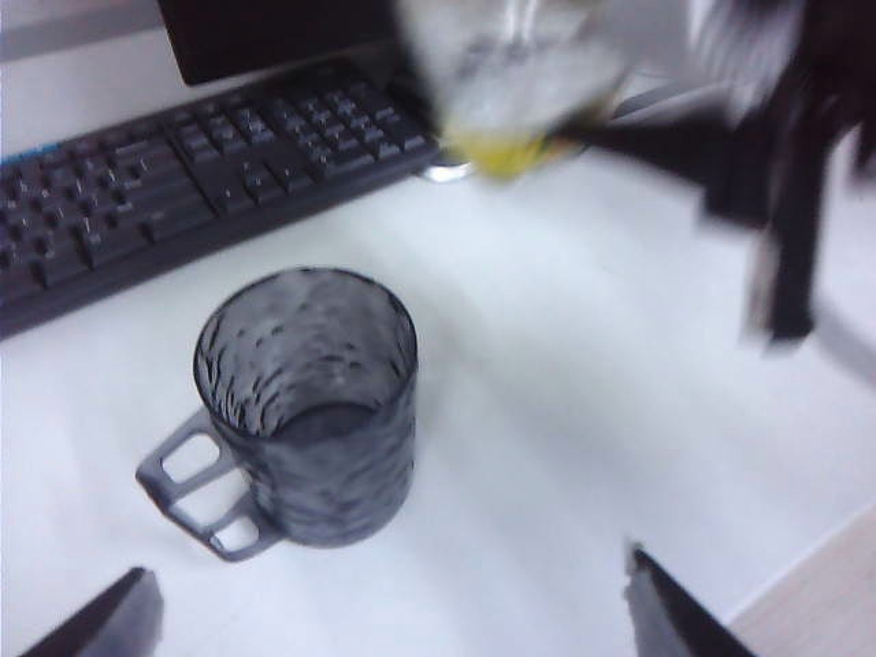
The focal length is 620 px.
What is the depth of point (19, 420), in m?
0.31
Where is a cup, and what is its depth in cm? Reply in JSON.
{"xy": [305, 359], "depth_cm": 28.4}
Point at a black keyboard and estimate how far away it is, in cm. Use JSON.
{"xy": [114, 205], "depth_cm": 37.1}
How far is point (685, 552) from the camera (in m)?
0.28
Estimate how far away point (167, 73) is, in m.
0.43
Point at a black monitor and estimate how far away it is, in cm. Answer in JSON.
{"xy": [221, 37], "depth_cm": 34.5}
